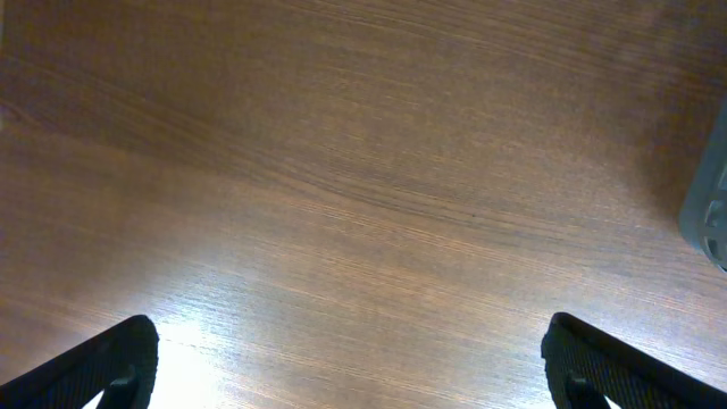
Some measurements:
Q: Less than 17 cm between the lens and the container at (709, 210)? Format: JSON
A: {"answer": false}
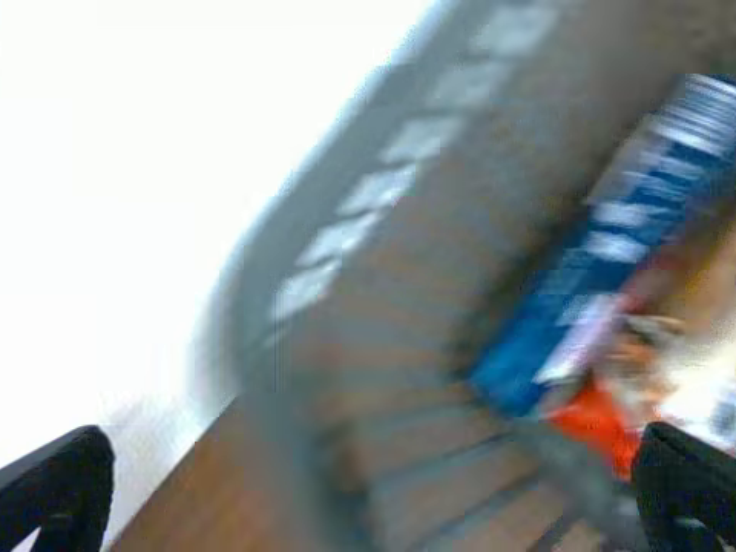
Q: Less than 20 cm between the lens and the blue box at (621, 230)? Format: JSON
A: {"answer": false}
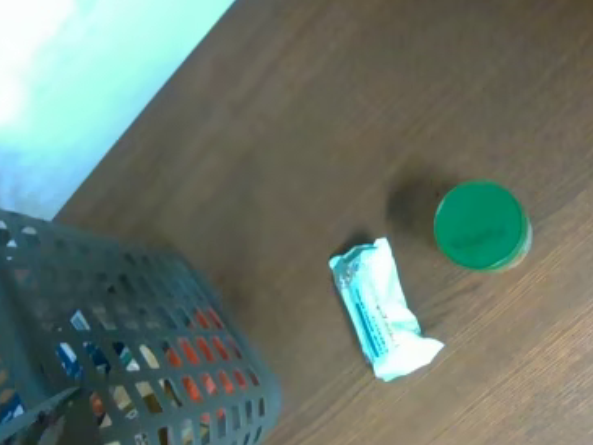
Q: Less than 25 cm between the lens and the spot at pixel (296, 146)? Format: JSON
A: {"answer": false}
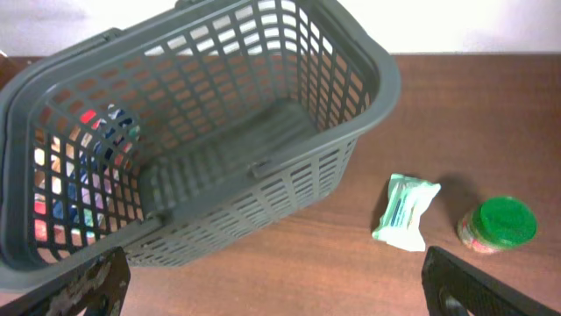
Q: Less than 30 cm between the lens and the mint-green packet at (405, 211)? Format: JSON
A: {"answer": false}
